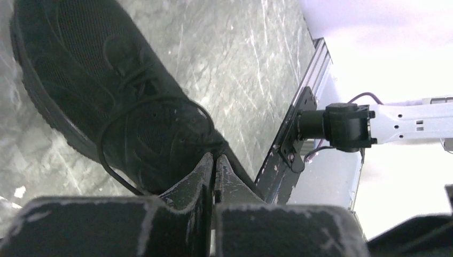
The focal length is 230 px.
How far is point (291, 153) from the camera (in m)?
0.485
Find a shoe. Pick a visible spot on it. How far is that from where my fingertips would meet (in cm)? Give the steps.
Where the fingertips would meet: at (216, 157), depth ~ 14.9 cm
Shoe: at (107, 96), depth ~ 17.2 cm
Ahead = object depth - fingertip depth = 17.2 - 14.9 = 2.3 cm
Right of the fingertips ~ -8.3 cm
Down from the fingertips ~ -4.3 cm
Total distance = sqrt(ahead**2 + right**2 + down**2) = sqrt(2.3**2 + (-8.3)**2 + (-4.3)**2) = 9.6 cm
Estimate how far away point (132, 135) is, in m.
0.182
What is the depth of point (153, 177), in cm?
19.3
